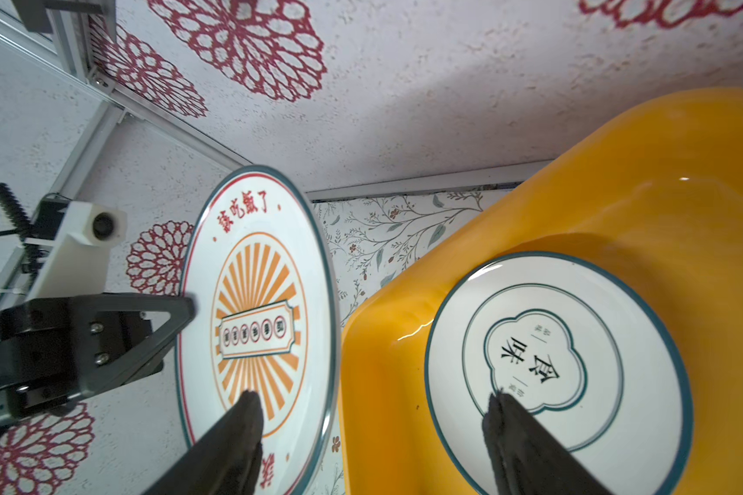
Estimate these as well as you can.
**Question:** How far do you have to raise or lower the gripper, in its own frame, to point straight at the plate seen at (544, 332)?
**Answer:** Down 7.3 cm.

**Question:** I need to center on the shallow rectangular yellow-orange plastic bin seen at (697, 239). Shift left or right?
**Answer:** Right.

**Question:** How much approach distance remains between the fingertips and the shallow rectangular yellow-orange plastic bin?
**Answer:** 11.3 cm.

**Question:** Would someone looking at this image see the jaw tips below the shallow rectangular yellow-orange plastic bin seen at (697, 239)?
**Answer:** Yes.

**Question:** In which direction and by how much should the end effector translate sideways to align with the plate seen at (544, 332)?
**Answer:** Right 13.3 cm.

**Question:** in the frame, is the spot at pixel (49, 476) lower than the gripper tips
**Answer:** Yes.

